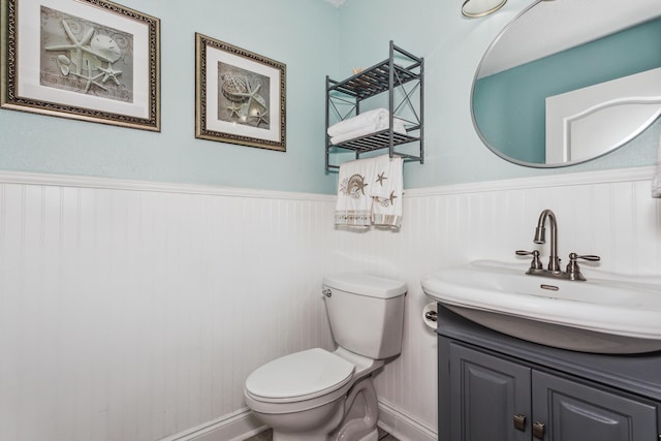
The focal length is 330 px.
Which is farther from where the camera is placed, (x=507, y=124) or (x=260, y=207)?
(x=260, y=207)

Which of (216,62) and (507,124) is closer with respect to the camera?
(507,124)

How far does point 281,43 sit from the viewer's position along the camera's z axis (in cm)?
180

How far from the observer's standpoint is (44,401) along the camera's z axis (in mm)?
1191

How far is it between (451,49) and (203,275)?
4.95 ft

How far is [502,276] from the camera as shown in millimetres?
1072

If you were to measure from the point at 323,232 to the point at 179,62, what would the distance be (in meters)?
1.11

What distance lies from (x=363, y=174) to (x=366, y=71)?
0.49 metres

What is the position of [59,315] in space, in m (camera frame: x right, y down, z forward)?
(-0.99, 0.35, 1.21)

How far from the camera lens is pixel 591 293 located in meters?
0.92

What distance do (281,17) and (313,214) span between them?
109 centimetres

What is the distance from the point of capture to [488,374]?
0.96 m

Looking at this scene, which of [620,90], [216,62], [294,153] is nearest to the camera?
[620,90]

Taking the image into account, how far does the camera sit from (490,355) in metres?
0.95

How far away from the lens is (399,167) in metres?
1.58

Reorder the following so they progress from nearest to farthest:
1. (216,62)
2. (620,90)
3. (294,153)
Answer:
(620,90) → (216,62) → (294,153)

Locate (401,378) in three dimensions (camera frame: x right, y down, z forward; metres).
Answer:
(0.35, 0.79, 1.66)

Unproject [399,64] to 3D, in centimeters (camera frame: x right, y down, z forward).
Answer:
(34, -78, 166)

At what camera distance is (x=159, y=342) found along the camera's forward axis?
56.0 inches

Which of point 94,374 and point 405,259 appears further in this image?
point 405,259

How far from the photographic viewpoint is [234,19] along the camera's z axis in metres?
1.64

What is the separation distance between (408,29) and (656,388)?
1.64 metres

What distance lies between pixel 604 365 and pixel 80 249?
1659 millimetres
